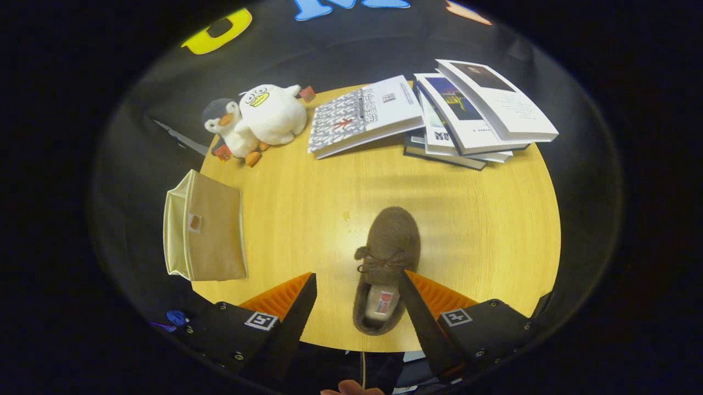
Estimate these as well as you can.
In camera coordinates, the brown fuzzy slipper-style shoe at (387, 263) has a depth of 0.23 meters.
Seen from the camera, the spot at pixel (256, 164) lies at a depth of 0.45 meters.
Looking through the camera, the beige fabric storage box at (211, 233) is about 0.30 meters away.
